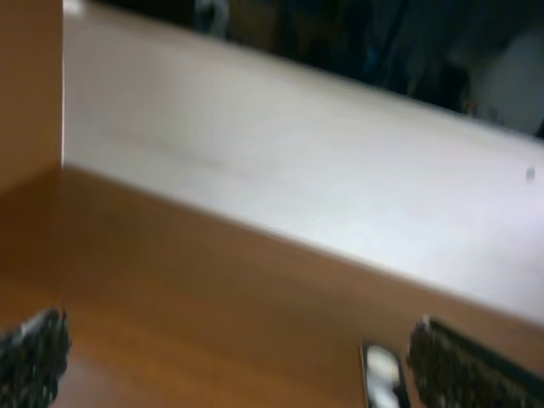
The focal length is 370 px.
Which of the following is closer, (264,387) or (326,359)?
(264,387)

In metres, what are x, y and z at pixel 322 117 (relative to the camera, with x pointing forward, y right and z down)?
(0.807, 0.108, -0.187)

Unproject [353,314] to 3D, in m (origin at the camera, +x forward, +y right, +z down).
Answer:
(0.746, 0.161, 0.221)

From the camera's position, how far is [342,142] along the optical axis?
0.825m

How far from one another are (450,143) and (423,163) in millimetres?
67

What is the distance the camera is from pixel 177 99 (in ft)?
2.677

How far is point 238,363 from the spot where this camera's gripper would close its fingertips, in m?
0.503

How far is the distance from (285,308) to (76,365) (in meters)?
0.364

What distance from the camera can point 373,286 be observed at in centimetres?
86.4

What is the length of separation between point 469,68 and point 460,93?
0.050m

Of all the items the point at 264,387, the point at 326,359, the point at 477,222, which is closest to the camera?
the point at 264,387

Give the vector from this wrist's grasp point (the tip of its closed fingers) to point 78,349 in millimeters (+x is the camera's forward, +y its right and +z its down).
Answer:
(387, -256, 165)

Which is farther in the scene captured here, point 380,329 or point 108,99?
point 108,99

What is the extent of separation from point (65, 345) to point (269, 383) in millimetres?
503

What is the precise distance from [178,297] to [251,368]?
0.576 ft

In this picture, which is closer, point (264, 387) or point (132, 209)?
point (264, 387)

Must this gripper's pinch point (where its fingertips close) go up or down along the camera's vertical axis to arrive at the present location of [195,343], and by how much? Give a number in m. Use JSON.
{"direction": "down", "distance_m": 0.180}

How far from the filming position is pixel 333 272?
860 millimetres

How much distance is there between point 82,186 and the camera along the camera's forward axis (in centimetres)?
84.1

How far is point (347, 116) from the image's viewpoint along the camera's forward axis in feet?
2.628

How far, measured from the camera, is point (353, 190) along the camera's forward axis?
2.854 feet

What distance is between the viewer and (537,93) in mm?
788

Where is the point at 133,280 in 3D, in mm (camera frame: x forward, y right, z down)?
(630, -244, 134)

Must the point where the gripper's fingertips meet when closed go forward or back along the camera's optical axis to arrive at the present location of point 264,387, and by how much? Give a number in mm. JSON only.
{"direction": "forward", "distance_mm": 434}

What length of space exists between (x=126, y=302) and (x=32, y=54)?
532 mm

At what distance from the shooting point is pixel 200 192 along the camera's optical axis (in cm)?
90.6

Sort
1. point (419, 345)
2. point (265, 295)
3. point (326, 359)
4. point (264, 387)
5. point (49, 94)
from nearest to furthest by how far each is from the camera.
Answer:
point (419, 345)
point (264, 387)
point (326, 359)
point (265, 295)
point (49, 94)
